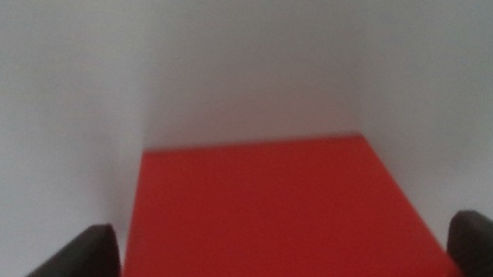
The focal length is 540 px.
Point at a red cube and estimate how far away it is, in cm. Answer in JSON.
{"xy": [277, 237], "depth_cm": 10.1}
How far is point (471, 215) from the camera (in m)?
0.115
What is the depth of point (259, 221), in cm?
10.4
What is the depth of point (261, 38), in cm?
12.2
